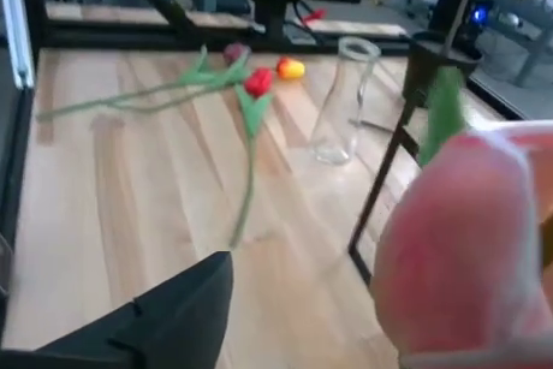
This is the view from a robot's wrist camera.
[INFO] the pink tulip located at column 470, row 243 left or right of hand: Right.
